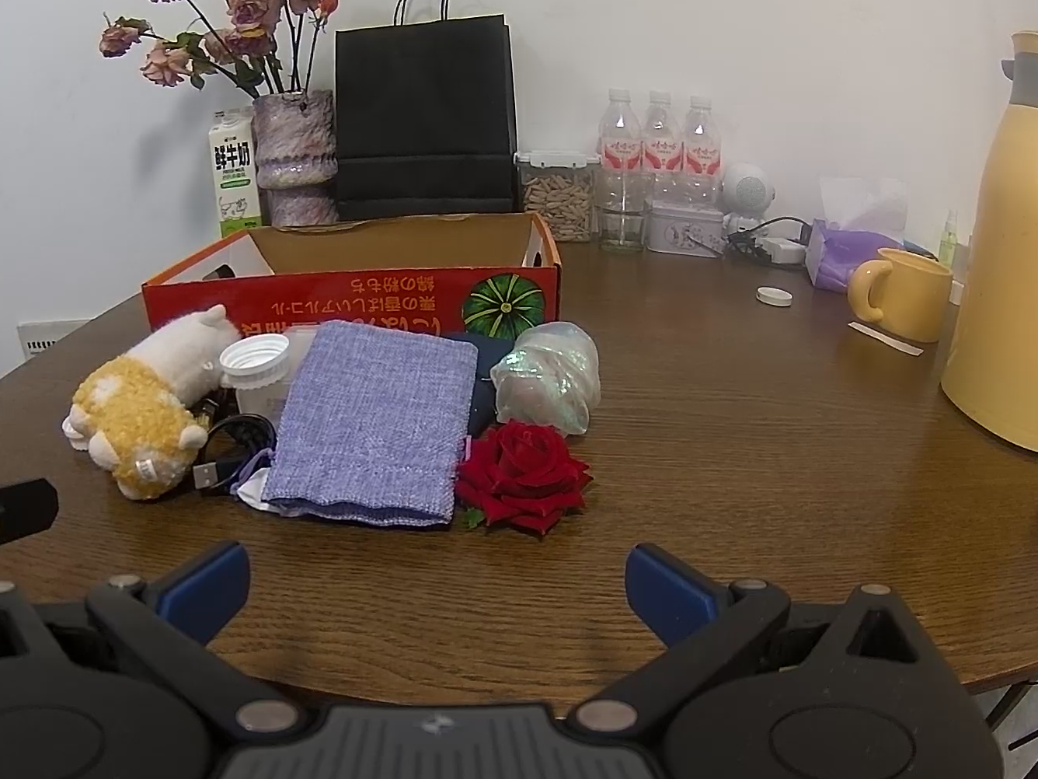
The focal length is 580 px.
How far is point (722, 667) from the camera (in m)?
0.064
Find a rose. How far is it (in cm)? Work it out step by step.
Pixel: (517, 474)
Edge pixels: (461, 463), (582, 488)
Size in pixels = √((582 − 461)² + (488 − 463)²) = 124 px
Real size ≈ 5.7 cm
Distance from the camera = focal length × real size ÷ size in pixels = 580 × 5.7 ÷ 124 = 26.7 cm
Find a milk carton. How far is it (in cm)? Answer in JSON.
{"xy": [237, 197], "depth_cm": 84.6}
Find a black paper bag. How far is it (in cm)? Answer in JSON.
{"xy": [423, 96], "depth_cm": 71.5}
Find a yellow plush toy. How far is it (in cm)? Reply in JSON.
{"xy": [129, 414], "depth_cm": 26.8}
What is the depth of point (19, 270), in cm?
112.2
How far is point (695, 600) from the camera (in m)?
0.098
